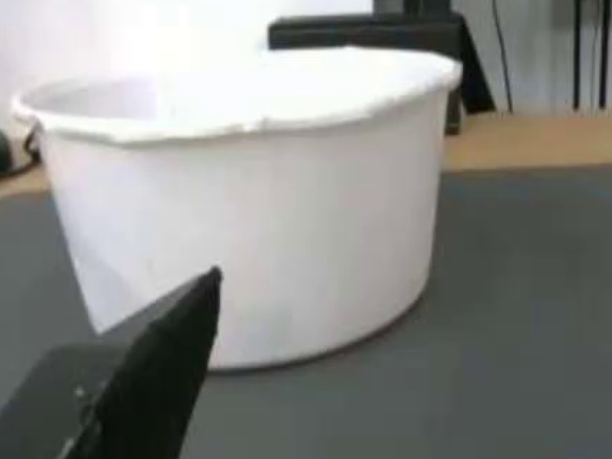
What's the range from the camera to the surface at 361,14 (centimetres)?
79.1
Is the surface at 597,238 more in the foreground than the surface at 132,154? Answer yes or no.
No.
What's the depth to the surface at 229,176 (centimetres)?
29.7
How far would I have to move to get from the surface at 597,238 to the surface at 274,13 in a straight line (centimetres)?
52.0
Tell me which of the surface at 398,202 and the surface at 274,13 sits nearer to the lens.
surface at 398,202
the depth at the surface at 574,321 (centimetres)?
34.2
Could you work out the distance between the surface at 574,321 and the surface at 361,14 (centimetres)?
50.2
